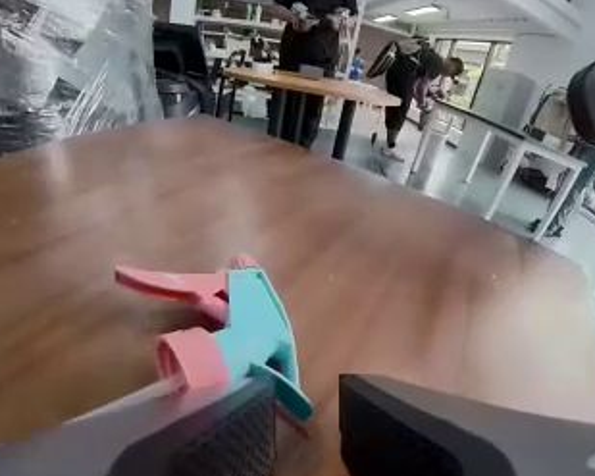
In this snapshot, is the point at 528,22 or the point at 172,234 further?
the point at 528,22

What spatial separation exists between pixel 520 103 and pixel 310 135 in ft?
11.486

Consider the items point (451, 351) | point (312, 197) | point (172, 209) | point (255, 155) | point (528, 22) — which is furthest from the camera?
point (528, 22)

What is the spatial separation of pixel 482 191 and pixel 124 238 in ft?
10.871

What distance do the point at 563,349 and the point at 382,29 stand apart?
17.743ft

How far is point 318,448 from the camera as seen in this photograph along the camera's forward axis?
98mm

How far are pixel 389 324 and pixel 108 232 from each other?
0.189 meters

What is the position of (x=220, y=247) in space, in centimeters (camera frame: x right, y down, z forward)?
(-5.1, 0.6, 18.8)

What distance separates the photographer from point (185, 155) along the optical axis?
310 mm

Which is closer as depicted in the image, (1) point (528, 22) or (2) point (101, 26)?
(2) point (101, 26)

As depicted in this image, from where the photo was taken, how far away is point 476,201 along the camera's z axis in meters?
2.470

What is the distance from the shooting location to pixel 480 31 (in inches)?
140.56

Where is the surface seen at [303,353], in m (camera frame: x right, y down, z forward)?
(0.003, 0.055, 0.134)

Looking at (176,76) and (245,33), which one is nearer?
(176,76)

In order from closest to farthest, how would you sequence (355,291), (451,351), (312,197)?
1. (451,351)
2. (355,291)
3. (312,197)

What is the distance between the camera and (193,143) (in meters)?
0.345

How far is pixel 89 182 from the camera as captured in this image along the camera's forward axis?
0.746ft

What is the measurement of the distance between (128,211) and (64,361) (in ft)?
0.418

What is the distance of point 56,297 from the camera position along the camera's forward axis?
0.128 m

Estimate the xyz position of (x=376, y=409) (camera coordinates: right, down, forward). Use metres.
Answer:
(0.025, 0.056, 0.085)

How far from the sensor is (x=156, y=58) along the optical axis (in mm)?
1136

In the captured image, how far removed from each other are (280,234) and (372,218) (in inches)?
3.73

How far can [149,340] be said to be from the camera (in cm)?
12.3
